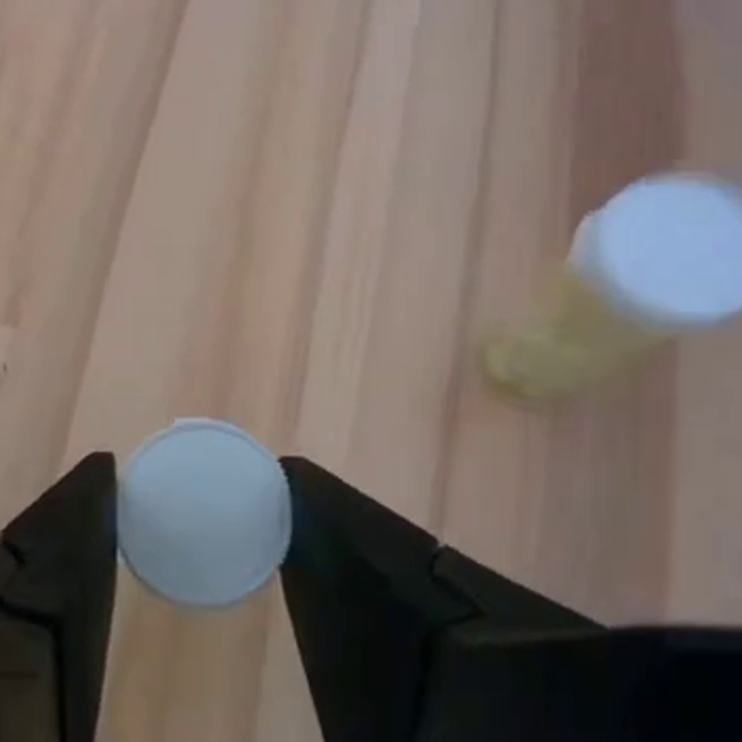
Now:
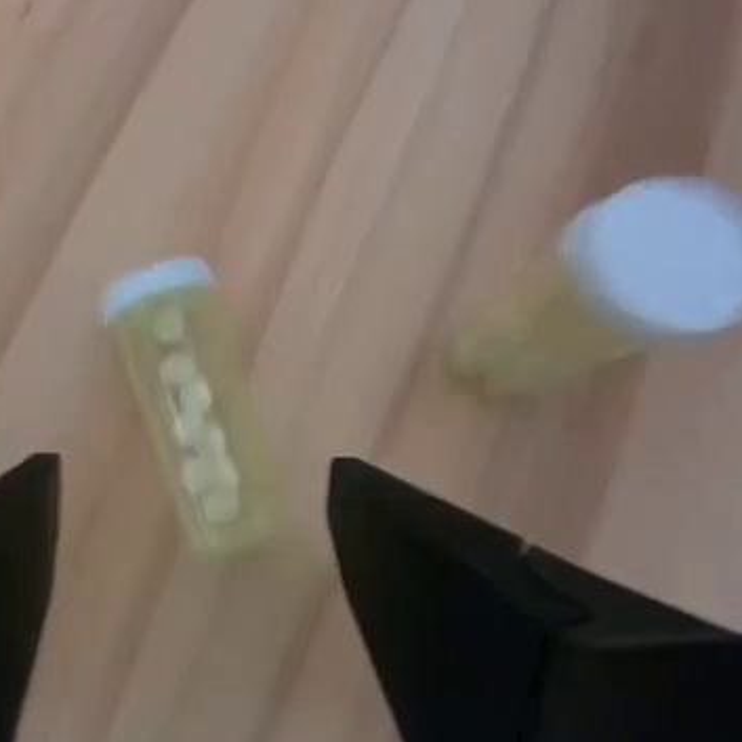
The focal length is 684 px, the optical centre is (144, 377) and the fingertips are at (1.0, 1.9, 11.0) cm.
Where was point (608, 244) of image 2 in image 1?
[617, 248]
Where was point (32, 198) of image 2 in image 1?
[57, 311]
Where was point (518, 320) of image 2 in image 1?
[543, 324]
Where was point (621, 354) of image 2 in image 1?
[649, 344]
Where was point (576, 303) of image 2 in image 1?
[597, 302]
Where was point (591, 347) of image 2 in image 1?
[619, 341]
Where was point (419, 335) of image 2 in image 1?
[453, 352]
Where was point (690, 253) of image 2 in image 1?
[697, 244]
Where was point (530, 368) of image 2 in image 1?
[566, 368]
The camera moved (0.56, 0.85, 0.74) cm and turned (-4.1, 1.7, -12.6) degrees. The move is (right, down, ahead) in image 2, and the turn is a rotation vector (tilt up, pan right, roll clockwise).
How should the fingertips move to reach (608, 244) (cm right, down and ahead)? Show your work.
Same point in image 1: (617, 248)
Lens distortion: small
With the camera's turn undone = (617, 248) rotated by (4.1, -1.7, 12.6) degrees = (614, 304)
Parallax in y = 304 − 244 = 60 px
Pixels from centre = 304 − 377 = -73 px
Depth = (focal length × move down − pixels from centre × move ahead) / parallax = (684 × 0.85 − (-73) × 0.74) / 60 = (581.4 − (-54.02)) / 60 = 635.42 / 60 = 10.6 cm
Right of the camera = (x − centre x) × depth / focal length = (608 − 144) × 10.6 / 684 = 7.2 cm
Down from the camera = (y − centre y) × depth / focal length = (244 − 377) × 10.6 / 684 = -2.1 cm
From the fingertips = (right, down, depth) − fingertips = (7.2, -2.1, 10.6) − (1.0, 1.9, 11.0) = (6.2, -4.0, -0.4) cm
Would the fingertips close on that exact spot? no
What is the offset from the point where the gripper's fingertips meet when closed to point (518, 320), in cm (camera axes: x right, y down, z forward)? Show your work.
Same point in image 1: (543, 324)
Lens distortion: small
With the camera's turn undone = (543, 324) rotated by (4.1, -1.7, 12.6) degrees = (525, 361)
Parallax in y = 361 − 320 = 41 px
Pixels from centre = 361 − 377 = -16 px
Depth = (focal length × move down − pixels from centre × move ahead) / parallax = (684 × 0.85 − (-16) × 0.74) / 41 = (581.4 − (-11.84)) / 41 = 593.24 / 41 = 14.5 cm
Right of the camera = (x − centre x) × depth / focal length = (518 − 144) × 14.5 / 684 = 7.9 cm
Down from the camera = (y − centre y) × depth / focal length = (320 − 377) × 14.5 / 684 = -1.2 cm
From the fingertips = (right, down, depth) − fingertips = (7.9, -1.2, 14.5) − (1.0, 1.9, 11.0) = (6.9, -3.1, 3.5) cm
Would the fingertips close on that exact spot? no
